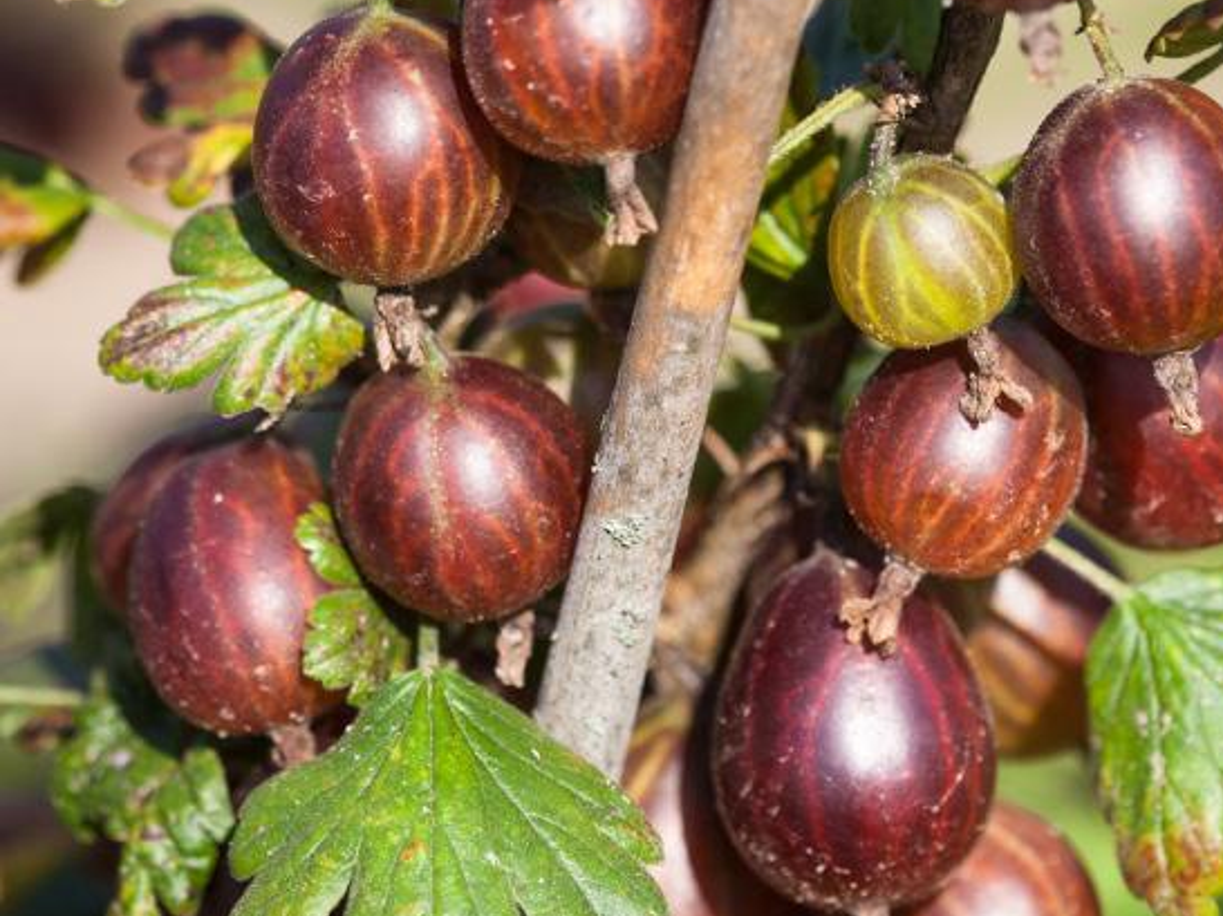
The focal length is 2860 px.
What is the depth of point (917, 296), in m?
0.205
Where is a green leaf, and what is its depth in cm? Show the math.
Pixel: (442, 854)
Opposite edges: (231, 849), (657, 854)
Size in the image = √((657 − 231)² + (854 − 849)²) = 426 px
Actual size ≈ 3.1 cm
Distance = focal length × actual size / size in the image = 2860 × 3.1 / 426 = 20.8 cm
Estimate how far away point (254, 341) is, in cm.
22.2
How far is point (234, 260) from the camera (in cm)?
22.7
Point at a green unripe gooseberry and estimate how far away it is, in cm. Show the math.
Pixel: (921, 251)
Opposite edges: (903, 346), (939, 157)
Size in the image = √((939 − 903)² + (346 − 157)²) = 192 px
Actual size ≈ 1.4 cm
Distance = focal length × actual size / size in the image = 2860 × 1.4 / 192 = 20.9 cm
